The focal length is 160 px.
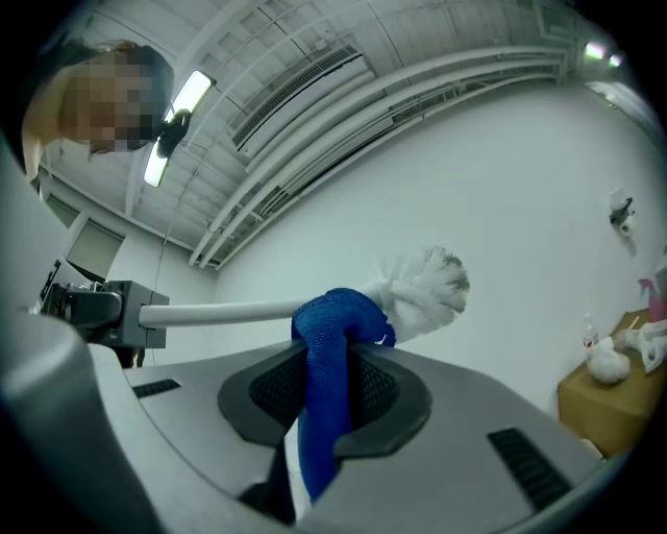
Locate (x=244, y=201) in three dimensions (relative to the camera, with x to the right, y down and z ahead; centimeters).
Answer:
(-99.1, -69.8, 161.9)

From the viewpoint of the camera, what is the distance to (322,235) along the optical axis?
1.174m

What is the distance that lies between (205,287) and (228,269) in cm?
51.4

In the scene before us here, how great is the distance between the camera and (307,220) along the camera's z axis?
134.6cm

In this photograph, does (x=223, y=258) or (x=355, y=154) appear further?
(x=223, y=258)

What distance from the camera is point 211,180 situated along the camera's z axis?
1.422 metres

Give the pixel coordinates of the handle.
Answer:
[218,311]

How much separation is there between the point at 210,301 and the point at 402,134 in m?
3.129

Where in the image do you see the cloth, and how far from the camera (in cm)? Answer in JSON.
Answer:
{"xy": [324, 386], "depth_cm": 7.5}

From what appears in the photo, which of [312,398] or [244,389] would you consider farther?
[312,398]

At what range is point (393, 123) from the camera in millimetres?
1071

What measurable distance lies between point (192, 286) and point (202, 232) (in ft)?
2.660

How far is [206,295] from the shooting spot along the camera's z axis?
198.7 cm

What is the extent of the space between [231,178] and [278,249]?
1.042m

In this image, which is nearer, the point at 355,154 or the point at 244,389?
the point at 244,389

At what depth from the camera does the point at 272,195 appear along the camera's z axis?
1.600 metres

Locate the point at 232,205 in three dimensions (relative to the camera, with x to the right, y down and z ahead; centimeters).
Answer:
(-99.5, -57.6, 140.8)

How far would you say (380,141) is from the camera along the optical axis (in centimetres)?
108.9

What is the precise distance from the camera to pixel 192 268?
1947mm
